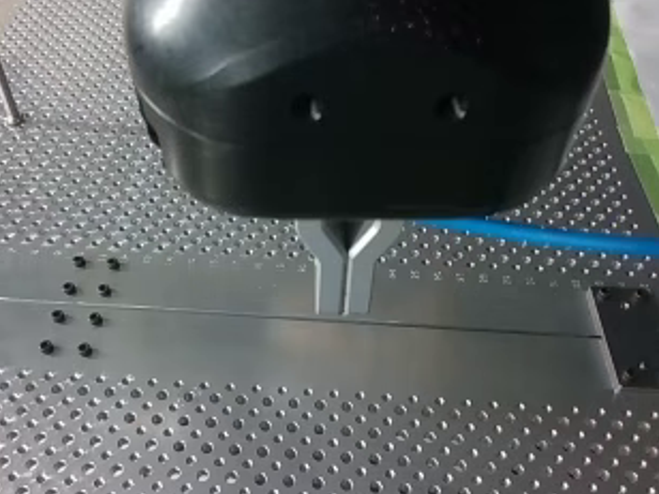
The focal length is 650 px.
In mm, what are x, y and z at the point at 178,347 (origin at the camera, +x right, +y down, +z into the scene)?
(-121, 81, 513)

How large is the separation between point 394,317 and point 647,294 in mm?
221

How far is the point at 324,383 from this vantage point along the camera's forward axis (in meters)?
0.500

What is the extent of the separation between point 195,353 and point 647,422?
0.346 m

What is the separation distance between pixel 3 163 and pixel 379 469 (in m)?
0.478

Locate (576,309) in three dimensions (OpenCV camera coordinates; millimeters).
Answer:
(209, 53, 565)

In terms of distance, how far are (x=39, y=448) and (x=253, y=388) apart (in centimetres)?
15.8

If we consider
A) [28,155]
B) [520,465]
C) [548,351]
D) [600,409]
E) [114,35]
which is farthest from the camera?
[114,35]

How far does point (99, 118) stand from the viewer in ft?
2.307

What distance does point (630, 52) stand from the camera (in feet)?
2.773

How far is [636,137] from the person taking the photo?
28.69 inches

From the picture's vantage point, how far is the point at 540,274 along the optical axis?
58.9 centimetres

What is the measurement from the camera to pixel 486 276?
1.915ft

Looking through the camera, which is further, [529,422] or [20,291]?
[20,291]

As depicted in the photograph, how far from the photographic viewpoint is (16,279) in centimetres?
54.9

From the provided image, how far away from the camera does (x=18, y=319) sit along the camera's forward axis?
52.1 centimetres

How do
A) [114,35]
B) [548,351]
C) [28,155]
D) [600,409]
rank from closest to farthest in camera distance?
[600,409], [548,351], [28,155], [114,35]

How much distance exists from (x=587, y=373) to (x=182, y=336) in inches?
12.68

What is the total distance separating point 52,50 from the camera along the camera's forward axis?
78.8 centimetres

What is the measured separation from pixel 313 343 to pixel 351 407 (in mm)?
64

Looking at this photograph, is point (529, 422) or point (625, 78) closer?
point (529, 422)

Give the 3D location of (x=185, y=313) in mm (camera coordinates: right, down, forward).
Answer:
(-121, 55, 536)

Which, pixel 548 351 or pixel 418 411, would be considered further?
pixel 548 351
